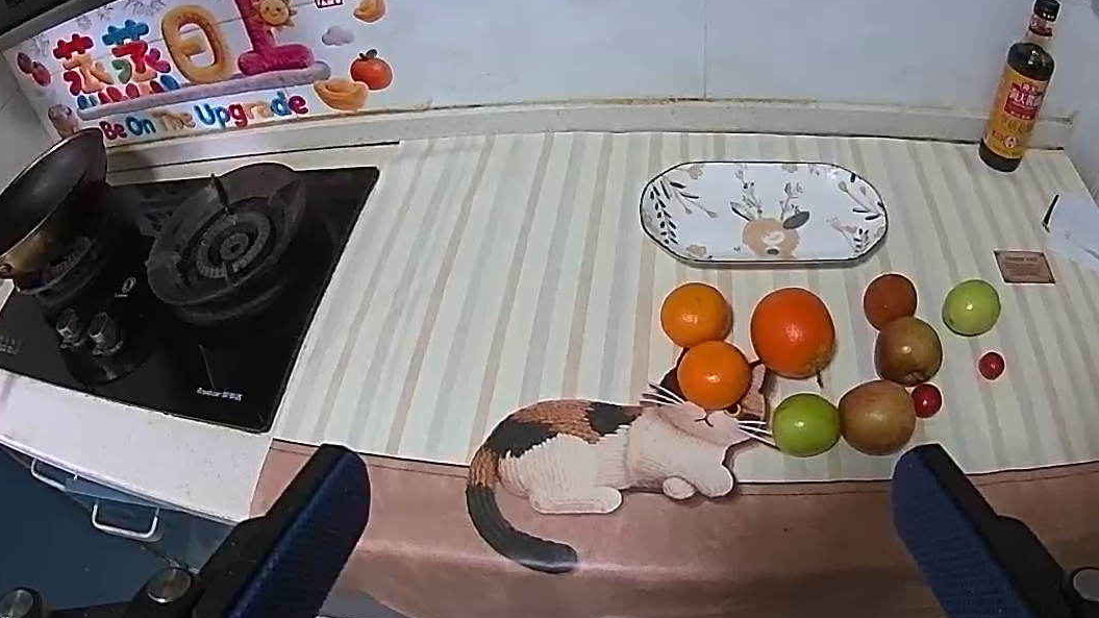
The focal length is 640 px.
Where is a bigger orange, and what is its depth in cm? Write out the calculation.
Pixel: (793, 337)
Endpoints: (792, 287), (792, 377)
Size in pixels = 377 - 287 = 90 px
Physical size ~ 8.1 cm
Depth = focal length * physical size / size in pixels = 640 * 8.1 / 90 = 57.6 cm
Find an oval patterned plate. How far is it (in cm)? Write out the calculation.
Pixel: (701, 209)
Endpoints: (640, 212), (885, 212)
Size in pixels = 885 - 640 = 245 px
Physical size ~ 27.9 cm
Depth = focal length * physical size / size in pixels = 640 * 27.9 / 245 = 72.9 cm
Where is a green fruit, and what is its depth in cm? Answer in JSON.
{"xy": [805, 421], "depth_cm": 50.1}
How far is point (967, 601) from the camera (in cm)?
8.2
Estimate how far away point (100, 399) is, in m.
0.579
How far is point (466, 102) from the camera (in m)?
0.826
